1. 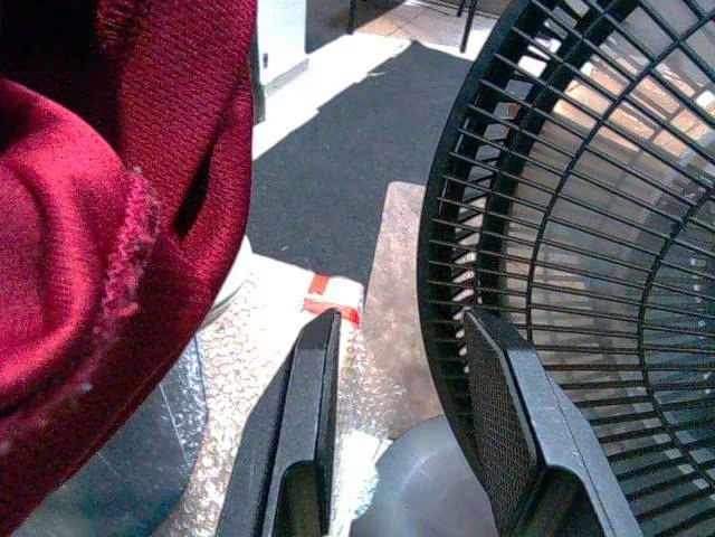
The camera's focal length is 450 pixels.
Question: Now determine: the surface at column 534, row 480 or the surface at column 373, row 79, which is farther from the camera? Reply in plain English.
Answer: Of the surface at column 534, row 480 and the surface at column 373, row 79, the more distant from the viewpoint is the surface at column 373, row 79.

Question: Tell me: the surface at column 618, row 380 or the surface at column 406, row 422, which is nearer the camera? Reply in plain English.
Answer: Comparing how far the surface at column 618, row 380 and the surface at column 406, row 422 are from the camera, the nearer is the surface at column 618, row 380.

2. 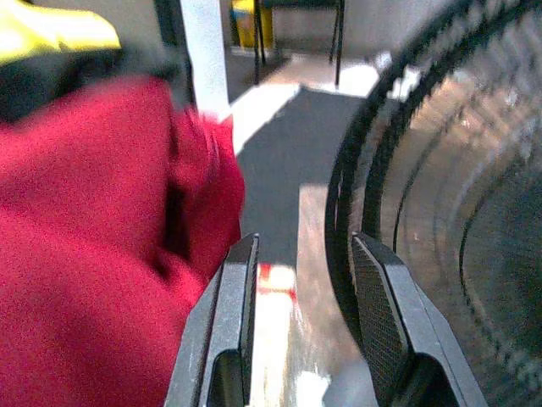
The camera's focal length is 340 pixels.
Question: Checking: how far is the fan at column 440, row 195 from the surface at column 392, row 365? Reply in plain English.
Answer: The distance separating the fan at column 440, row 195 and the surface at column 392, row 365 is roughly 19.2 centimetres.

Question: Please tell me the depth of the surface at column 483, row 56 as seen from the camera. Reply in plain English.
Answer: Measured from the camera, the surface at column 483, row 56 is 20.0 centimetres away.

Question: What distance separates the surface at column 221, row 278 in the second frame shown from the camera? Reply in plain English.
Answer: The camera is separated from the surface at column 221, row 278 in the second frame shown by 8.1 centimetres.

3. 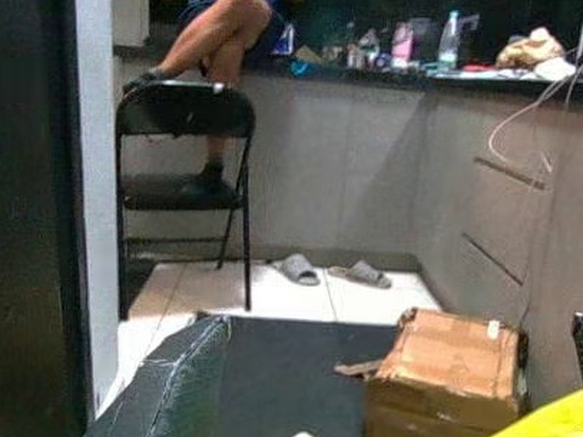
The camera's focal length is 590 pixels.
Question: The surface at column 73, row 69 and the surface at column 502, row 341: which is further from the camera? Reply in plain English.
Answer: Between the surface at column 73, row 69 and the surface at column 502, row 341, the one lying at greater depth is the surface at column 502, row 341.

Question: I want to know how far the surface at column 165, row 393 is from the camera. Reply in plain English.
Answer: The distance from the camera to the surface at column 165, row 393 is 8.2 centimetres.

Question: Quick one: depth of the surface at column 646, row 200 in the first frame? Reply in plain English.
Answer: Relative to the camera, the surface at column 646, row 200 in the first frame sits at a depth of 17.2 centimetres.

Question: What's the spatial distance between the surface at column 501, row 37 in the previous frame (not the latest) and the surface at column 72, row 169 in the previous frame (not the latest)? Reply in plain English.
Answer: The surface at column 501, row 37 in the previous frame (not the latest) and the surface at column 72, row 169 in the previous frame (not the latest) sit about 22.5 centimetres from each other.

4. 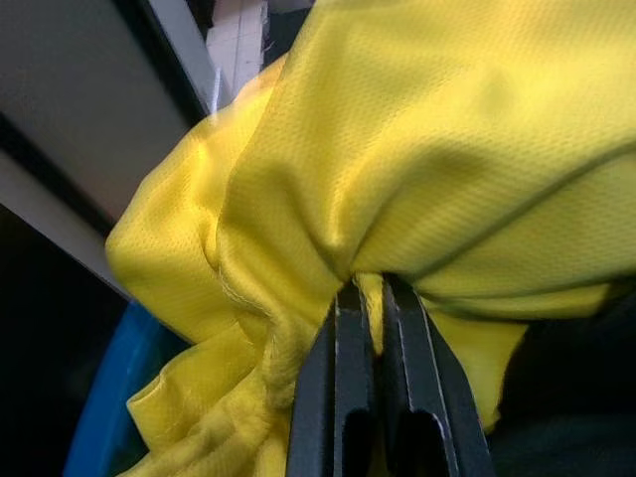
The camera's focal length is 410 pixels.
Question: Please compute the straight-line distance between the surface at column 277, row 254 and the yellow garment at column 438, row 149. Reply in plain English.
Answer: The Euclidean distance from the surface at column 277, row 254 to the yellow garment at column 438, row 149 measures 4.3 centimetres.

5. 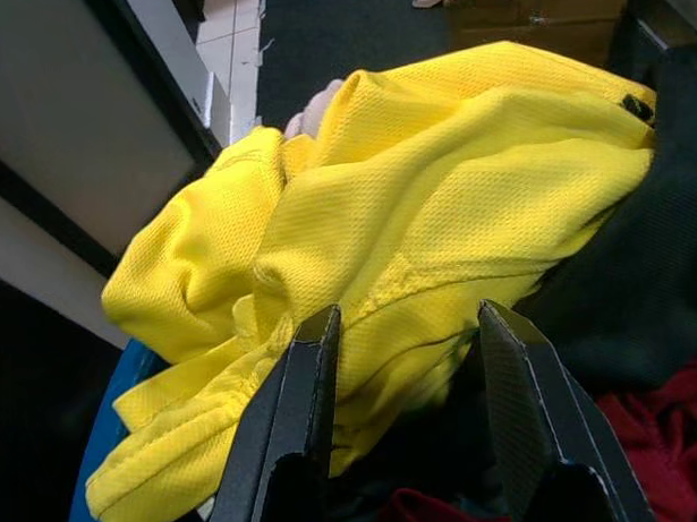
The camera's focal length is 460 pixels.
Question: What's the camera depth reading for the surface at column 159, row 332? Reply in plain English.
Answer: The distance from the camera to the surface at column 159, row 332 is 15.9 centimetres.

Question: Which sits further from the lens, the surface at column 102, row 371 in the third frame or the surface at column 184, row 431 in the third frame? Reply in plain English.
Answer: Comparing the surface at column 184, row 431 in the third frame with the surface at column 102, row 371 in the third frame, the object at greater depth is the surface at column 102, row 371 in the third frame.

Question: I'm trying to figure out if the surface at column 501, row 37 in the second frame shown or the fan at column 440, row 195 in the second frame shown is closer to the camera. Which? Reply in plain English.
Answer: Looking at the surface at column 501, row 37 in the second frame shown and the fan at column 440, row 195 in the second frame shown, what sits nearer the lens is the surface at column 501, row 37 in the second frame shown.

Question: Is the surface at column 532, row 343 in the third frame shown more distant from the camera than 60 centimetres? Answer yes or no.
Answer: yes

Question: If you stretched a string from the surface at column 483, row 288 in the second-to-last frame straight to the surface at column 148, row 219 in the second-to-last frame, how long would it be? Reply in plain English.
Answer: The surface at column 483, row 288 in the second-to-last frame and the surface at column 148, row 219 in the second-to-last frame are 8.9 centimetres apart.

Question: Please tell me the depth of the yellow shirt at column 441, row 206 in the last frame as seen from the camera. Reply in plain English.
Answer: In camera coordinates, the yellow shirt at column 441, row 206 in the last frame has a depth of 12.0 centimetres.

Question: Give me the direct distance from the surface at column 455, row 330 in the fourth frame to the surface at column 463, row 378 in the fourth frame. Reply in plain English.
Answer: The distance separating the surface at column 455, row 330 in the fourth frame and the surface at column 463, row 378 in the fourth frame is roughly 3.5 centimetres.

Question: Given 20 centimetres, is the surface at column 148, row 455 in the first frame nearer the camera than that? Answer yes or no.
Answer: no

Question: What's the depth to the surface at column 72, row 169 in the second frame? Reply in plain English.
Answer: The camera is separated from the surface at column 72, row 169 in the second frame by 10.0 centimetres.

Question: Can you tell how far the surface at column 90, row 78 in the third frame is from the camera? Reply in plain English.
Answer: Looking through the camera, the surface at column 90, row 78 in the third frame is about 100.2 centimetres away.

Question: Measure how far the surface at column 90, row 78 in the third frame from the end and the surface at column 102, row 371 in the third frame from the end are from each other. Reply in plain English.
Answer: The actual distance between the surface at column 90, row 78 in the third frame from the end and the surface at column 102, row 371 in the third frame from the end is close to 53.9 centimetres.

